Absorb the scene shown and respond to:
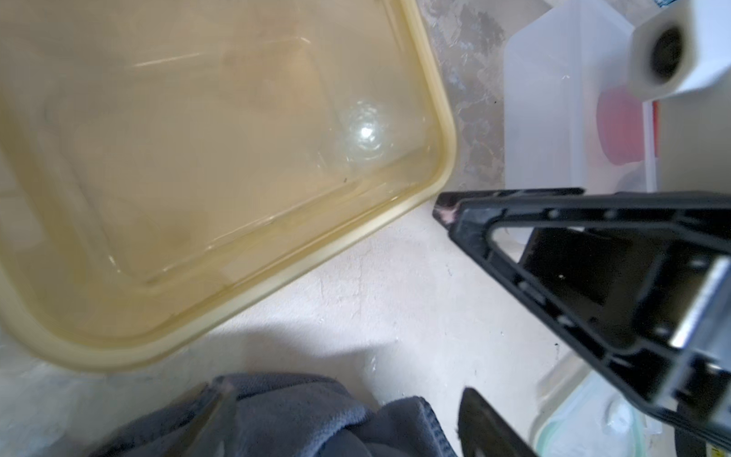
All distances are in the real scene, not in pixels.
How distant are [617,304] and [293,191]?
152mm

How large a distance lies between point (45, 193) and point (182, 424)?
10.8 cm

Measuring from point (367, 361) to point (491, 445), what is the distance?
127 mm

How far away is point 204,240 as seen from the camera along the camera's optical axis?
0.492ft

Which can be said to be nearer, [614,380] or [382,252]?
[614,380]

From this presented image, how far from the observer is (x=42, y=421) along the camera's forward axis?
11.6 cm

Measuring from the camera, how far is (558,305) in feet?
0.36

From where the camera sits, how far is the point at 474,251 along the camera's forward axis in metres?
0.12

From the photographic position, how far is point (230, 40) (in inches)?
6.37

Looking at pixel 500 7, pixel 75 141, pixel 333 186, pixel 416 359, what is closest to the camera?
pixel 75 141

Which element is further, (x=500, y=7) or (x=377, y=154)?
(x=500, y=7)

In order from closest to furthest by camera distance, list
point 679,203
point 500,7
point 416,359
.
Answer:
point 679,203
point 416,359
point 500,7

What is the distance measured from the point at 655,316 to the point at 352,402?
12.5 cm

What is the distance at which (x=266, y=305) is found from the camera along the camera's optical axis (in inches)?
6.46

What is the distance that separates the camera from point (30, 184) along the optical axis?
0.12 m

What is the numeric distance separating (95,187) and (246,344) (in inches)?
3.84

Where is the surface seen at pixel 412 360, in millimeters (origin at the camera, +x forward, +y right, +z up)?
(216, 33, -86)

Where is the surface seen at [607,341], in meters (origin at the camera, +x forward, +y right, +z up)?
(0.105, 0.080, -0.035)

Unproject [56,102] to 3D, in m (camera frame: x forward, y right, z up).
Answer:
(0.123, -0.132, 0.050)

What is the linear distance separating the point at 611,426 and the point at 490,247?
1.232 ft

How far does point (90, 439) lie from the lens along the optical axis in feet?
0.40

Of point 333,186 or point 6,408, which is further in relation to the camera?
point 333,186

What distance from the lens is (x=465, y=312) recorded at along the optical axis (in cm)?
24.6
